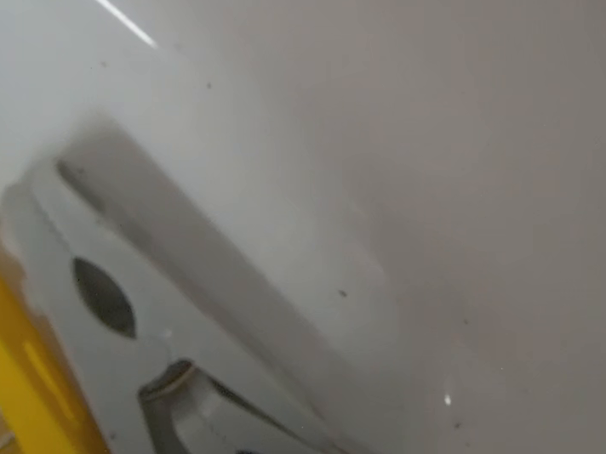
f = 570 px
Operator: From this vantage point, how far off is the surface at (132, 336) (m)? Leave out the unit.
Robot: 0.078
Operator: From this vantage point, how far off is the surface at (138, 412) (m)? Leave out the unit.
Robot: 0.080
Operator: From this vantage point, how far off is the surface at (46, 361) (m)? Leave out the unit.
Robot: 0.076
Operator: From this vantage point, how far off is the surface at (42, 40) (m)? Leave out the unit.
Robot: 0.071
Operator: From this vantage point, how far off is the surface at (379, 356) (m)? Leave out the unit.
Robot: 0.114
